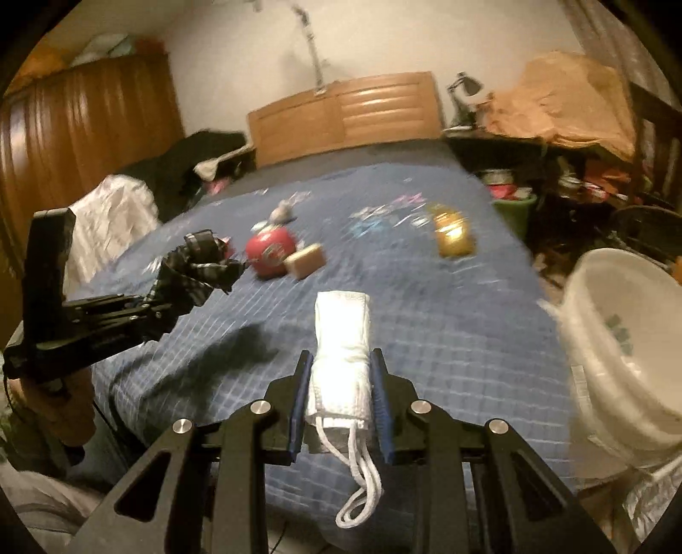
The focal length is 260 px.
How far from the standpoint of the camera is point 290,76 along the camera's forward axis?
1.511 metres

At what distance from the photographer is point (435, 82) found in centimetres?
131.5

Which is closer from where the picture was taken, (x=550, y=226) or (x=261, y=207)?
(x=261, y=207)

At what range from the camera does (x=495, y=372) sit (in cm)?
16.0

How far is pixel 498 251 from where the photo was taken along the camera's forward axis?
11.54 inches

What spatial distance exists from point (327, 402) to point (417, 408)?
1.35 inches

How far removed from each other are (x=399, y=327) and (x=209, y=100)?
8.699ft

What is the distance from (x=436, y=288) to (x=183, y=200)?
2.007 meters

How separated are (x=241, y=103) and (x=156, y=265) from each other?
6.386 feet

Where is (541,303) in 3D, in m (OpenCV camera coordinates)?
(0.208, 0.013, 0.212)

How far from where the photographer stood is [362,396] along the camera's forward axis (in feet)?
0.311

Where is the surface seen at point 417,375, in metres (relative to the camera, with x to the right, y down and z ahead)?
(0.055, 0.061, 0.175)

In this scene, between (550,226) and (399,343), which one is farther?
(550,226)

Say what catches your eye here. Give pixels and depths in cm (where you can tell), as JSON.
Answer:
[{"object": "cloth", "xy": [200, 264], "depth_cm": 19.5}, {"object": "folded white face mask", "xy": [341, 341], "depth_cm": 11.9}, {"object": "yellow packet", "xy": [452, 235], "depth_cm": 29.7}, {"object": "wardrobe", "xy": [85, 137]}, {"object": "white bin", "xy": [631, 341]}, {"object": "tan block", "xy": [305, 260], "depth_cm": 34.8}]

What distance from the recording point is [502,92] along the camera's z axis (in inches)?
40.30

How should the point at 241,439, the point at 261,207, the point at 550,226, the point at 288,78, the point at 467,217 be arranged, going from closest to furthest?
the point at 241,439, the point at 467,217, the point at 261,207, the point at 550,226, the point at 288,78

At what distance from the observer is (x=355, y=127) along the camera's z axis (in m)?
1.627

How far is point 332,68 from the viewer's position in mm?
1425
